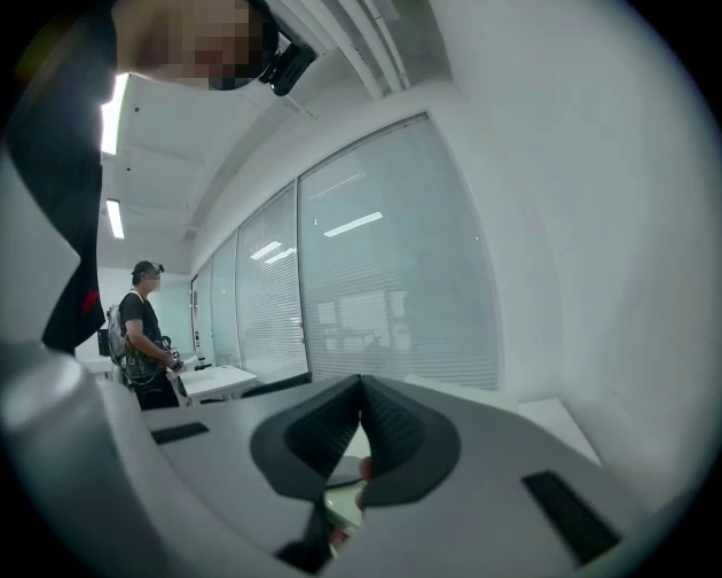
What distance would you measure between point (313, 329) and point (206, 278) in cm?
253.1

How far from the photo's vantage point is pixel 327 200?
105.6cm

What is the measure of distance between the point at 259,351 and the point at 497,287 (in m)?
1.717

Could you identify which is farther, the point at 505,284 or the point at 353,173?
the point at 353,173

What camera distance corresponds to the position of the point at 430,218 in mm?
741

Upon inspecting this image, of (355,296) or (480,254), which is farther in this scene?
(355,296)

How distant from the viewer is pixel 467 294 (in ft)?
2.149

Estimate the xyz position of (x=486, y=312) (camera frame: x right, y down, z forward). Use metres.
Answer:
(0.512, 0.096, 0.611)

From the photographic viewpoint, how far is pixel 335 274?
3.225 ft

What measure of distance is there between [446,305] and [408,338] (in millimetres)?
228

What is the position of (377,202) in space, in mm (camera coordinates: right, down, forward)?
(89, -470, 877)

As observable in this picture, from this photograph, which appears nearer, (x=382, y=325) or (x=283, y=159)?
(x=382, y=325)

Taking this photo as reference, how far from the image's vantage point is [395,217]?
2.703 feet

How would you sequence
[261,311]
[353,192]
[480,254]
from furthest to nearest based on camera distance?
[261,311], [353,192], [480,254]

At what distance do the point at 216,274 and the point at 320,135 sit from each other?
7.112 ft

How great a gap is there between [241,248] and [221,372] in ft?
4.224

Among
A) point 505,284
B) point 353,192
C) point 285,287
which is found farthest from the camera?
point 285,287

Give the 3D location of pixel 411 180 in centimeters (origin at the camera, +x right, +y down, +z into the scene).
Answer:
(26.3, -56.1, 78.8)

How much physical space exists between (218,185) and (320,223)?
101.37 inches

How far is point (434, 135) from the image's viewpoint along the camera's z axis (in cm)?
72.8

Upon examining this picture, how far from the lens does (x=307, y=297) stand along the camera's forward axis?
1080mm

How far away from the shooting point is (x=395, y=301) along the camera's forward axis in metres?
0.806

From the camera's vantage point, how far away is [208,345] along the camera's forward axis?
7.052 feet
